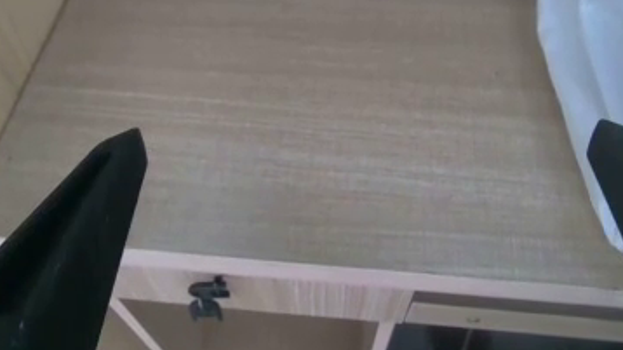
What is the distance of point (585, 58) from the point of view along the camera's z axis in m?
0.388

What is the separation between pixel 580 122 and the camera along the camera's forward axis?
37.5cm

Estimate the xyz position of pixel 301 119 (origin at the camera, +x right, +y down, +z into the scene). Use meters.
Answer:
(-0.007, -0.040, 0.416)

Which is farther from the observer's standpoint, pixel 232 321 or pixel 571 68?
pixel 232 321

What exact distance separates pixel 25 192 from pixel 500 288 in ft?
1.043

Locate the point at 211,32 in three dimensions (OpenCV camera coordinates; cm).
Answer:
(-8.1, -11.6, 46.4)

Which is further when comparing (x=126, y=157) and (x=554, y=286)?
(x=554, y=286)

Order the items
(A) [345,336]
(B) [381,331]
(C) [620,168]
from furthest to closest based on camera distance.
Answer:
(A) [345,336]
(B) [381,331]
(C) [620,168]

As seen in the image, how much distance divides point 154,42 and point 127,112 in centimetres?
7.3

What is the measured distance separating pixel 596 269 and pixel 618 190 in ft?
0.896

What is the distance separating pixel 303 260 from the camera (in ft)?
1.166

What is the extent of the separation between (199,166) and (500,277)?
210mm

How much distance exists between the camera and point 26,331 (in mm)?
78

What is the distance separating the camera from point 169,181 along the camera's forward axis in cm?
38.7

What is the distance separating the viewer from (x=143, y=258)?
1.204 ft

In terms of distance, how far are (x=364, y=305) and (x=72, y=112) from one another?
26.5 centimetres

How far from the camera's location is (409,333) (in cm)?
102.8

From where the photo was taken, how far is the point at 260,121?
415 mm

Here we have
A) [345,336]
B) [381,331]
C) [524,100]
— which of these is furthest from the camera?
[345,336]

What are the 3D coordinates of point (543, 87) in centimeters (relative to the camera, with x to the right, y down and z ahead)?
(17.9, -6.7, 43.7)

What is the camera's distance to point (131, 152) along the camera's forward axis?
122mm

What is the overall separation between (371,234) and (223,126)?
0.437 feet

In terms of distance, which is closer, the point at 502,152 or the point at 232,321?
the point at 502,152
